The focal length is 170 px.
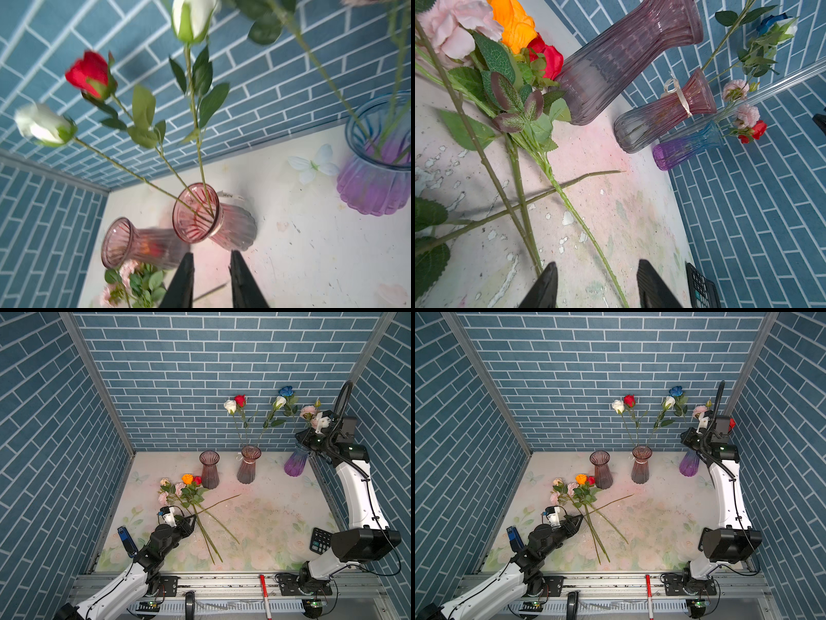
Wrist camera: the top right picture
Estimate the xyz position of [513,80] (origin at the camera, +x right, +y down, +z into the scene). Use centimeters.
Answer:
(-11.7, -7.5, 18.0)

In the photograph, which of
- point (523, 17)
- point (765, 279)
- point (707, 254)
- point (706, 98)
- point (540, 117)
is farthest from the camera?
point (707, 254)

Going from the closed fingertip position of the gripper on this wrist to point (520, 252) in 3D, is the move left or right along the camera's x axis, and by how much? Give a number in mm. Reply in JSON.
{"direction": "left", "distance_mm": 86}

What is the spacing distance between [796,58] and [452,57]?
3.231ft

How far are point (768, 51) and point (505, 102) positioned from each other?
68.1 cm

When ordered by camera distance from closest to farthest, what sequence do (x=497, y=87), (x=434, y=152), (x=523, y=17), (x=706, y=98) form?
(x=434, y=152) → (x=497, y=87) → (x=523, y=17) → (x=706, y=98)

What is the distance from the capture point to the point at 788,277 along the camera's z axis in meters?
0.589

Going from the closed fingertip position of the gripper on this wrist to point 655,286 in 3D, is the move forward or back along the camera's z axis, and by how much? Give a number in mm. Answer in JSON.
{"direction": "back", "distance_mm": 19}

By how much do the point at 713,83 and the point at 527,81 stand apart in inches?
28.65

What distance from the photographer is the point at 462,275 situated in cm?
11.1

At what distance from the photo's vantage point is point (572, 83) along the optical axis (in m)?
0.265

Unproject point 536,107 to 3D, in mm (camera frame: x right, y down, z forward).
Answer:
(-89, -45, 175)

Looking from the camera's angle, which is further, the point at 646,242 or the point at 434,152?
the point at 646,242

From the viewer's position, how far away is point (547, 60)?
239mm

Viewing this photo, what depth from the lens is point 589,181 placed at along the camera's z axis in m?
0.292

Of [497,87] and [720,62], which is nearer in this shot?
[497,87]

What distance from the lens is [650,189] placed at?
21.05 inches

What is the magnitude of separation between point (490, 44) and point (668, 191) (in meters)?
0.681

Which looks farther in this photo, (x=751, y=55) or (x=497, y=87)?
(x=751, y=55)

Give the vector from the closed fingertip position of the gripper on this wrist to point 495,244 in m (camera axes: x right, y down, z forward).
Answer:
(-0.100, 0.018, 0.049)

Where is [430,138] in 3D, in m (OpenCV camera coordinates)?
(-0.161, -0.013, 0.127)

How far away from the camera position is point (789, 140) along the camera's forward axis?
0.729m

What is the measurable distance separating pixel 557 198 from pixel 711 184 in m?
0.755

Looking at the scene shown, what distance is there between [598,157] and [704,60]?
1.765ft

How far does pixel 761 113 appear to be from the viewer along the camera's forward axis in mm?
813

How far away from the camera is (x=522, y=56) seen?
0.714 ft

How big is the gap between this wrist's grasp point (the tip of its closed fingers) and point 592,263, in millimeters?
165
